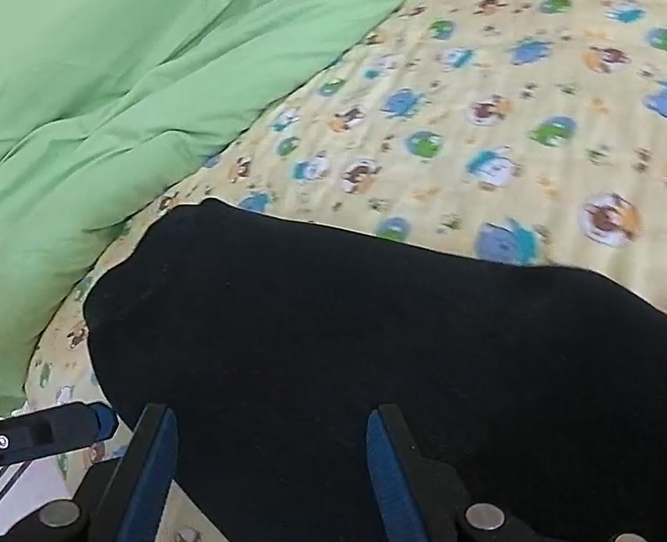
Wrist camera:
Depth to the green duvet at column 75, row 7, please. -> ~501 mm
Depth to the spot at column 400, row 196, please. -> ~304 mm
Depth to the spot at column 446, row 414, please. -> ~179 mm
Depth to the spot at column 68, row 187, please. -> ~447 mm
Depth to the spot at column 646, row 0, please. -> ~281 mm
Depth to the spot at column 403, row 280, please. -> ~226 mm
